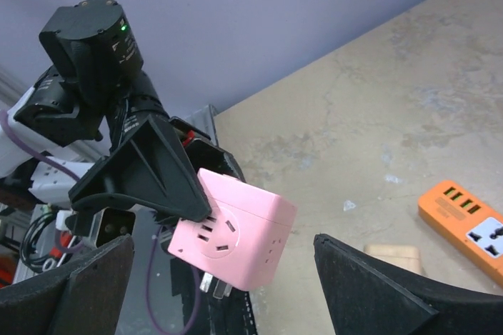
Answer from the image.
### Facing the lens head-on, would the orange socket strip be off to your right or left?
left

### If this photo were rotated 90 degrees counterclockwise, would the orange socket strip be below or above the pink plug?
above

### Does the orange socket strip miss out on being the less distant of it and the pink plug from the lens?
yes

